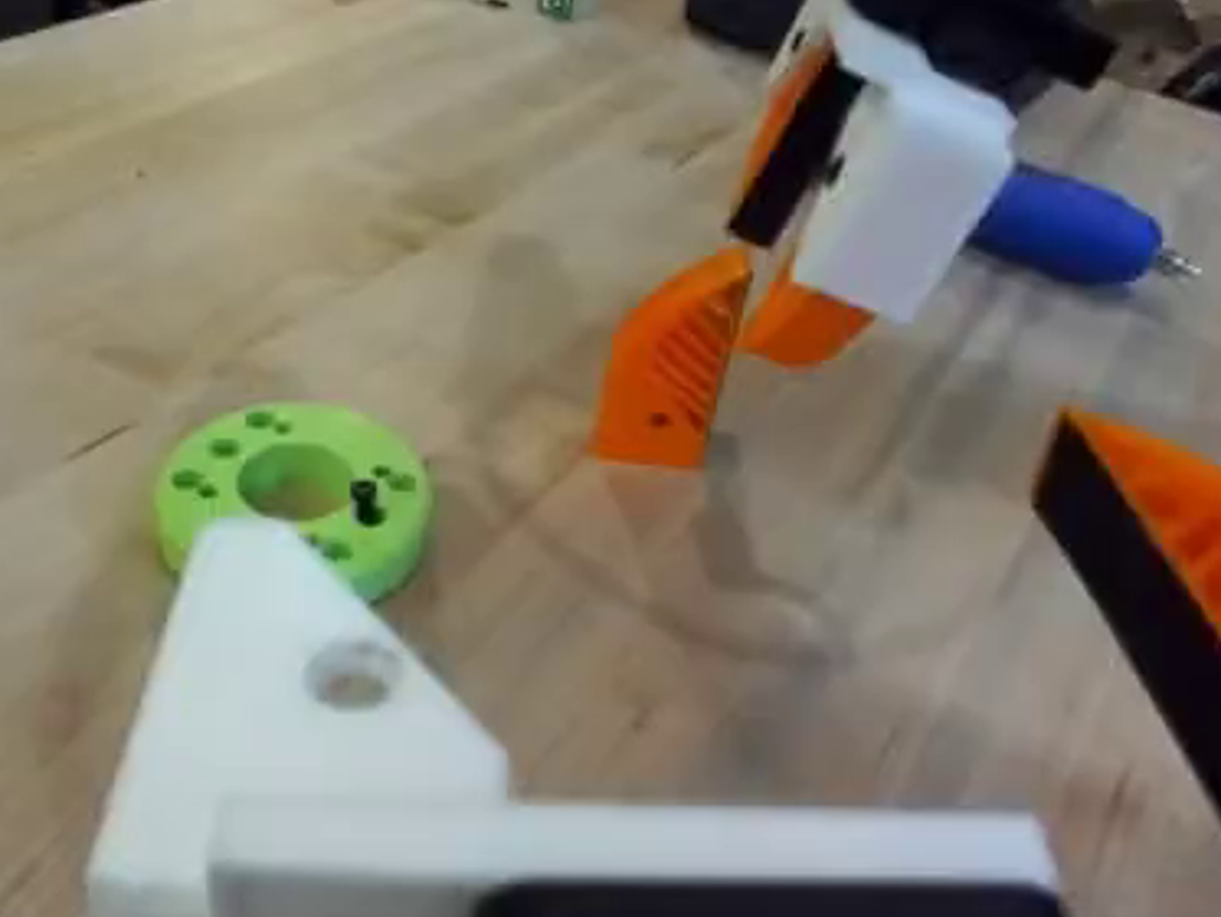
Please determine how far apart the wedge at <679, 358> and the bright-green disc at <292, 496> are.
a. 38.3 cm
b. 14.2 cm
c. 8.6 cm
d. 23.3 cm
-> b
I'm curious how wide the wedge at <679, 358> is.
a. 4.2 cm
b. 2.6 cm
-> a
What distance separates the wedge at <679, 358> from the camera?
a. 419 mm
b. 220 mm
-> a
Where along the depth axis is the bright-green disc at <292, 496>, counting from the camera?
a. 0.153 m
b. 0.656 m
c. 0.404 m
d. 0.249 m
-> c
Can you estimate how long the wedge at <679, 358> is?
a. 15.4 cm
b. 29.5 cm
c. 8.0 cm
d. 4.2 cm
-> c
